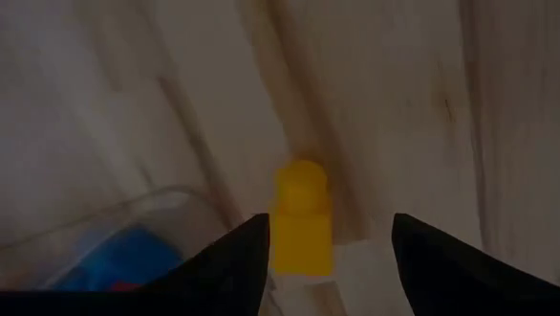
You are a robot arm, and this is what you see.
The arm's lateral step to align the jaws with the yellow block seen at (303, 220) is 1.3 centimeters to the left.
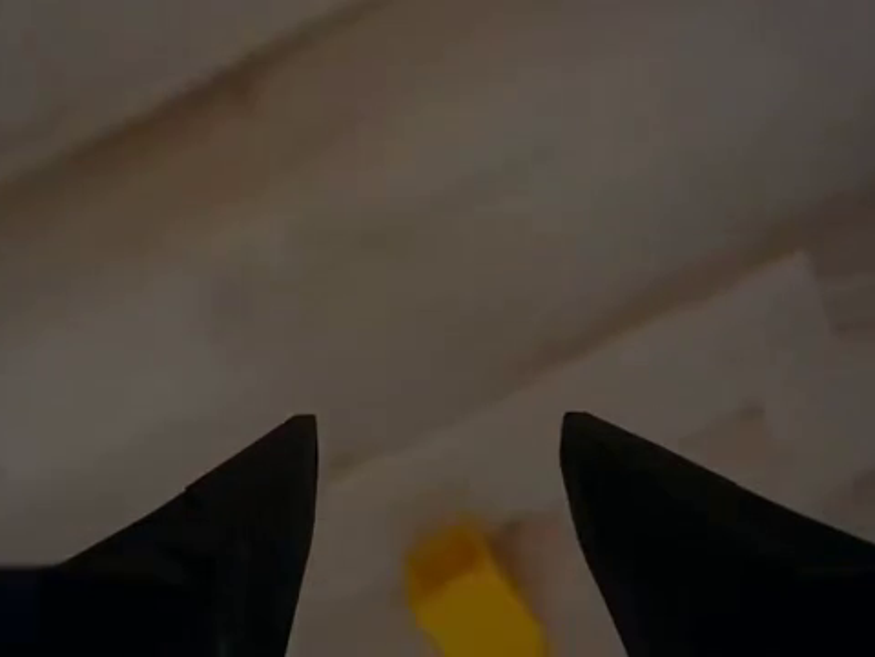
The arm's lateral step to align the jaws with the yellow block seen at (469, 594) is 1.6 centimeters to the right.
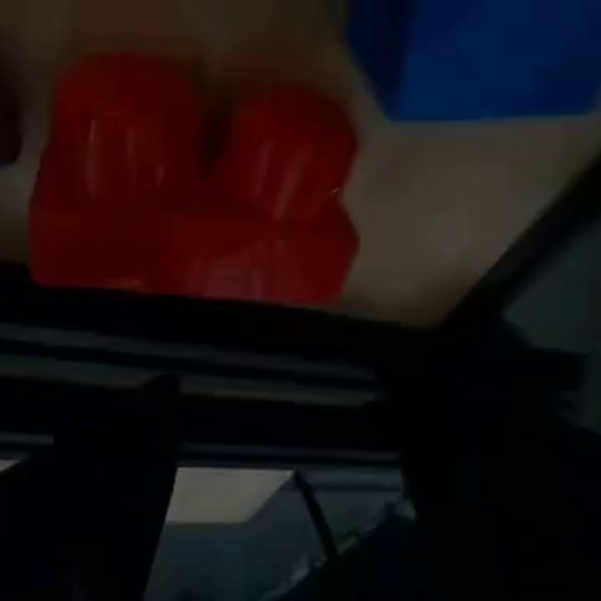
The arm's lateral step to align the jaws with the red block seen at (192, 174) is 2.5 centimeters to the left.
